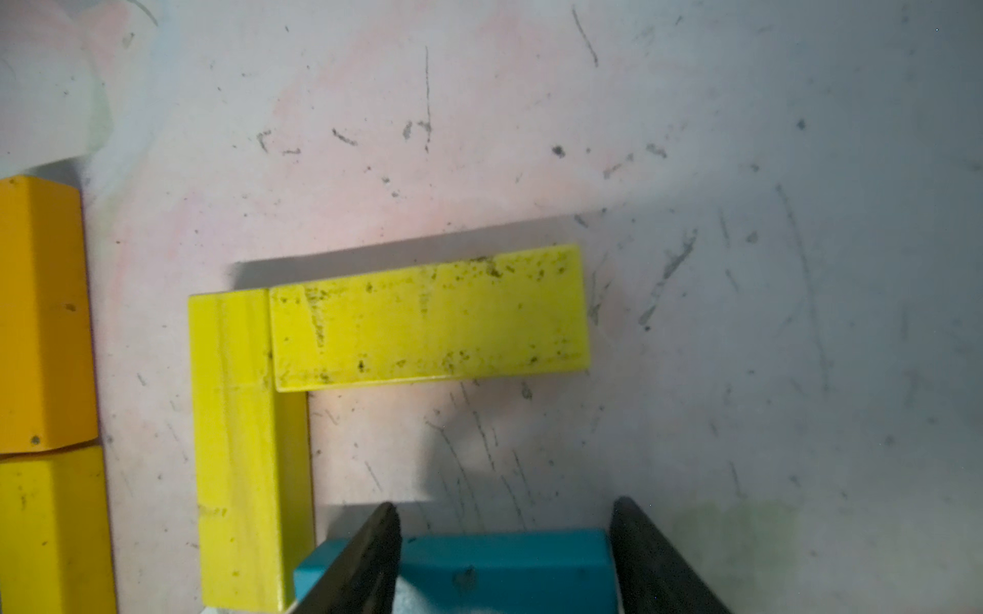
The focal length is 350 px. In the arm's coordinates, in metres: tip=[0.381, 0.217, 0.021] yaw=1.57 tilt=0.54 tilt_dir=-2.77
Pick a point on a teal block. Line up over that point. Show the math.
Teal block: pixel (506, 574)
Going straight down, the gripper lands at: (504, 498)
Offset right in the picture ≈ 0.004 m
Offset up in the picture ≈ -0.012 m
Picture right, in the arm's axes = (cos(yaw), sin(yaw)) = (cos(1.57), sin(1.57)) = (0.001, 1.000)
Picture up, in the arm's axes = (-sin(yaw), cos(yaw)) = (-1.000, 0.001)
Move = offset right · picture right + offset up · picture up = 0.004 · (0.001, 1.000) + (-0.012) · (-1.000, 0.001) = (0.012, 0.004) m
Goal = tip + move = (0.381, 0.217) + (0.012, 0.004) = (0.393, 0.221) m
Distance to move = √(0.012² + 0.004²) = 0.013 m
Lined up to begin with (within 0.02 m)? 0.013 < 0.02, so yes
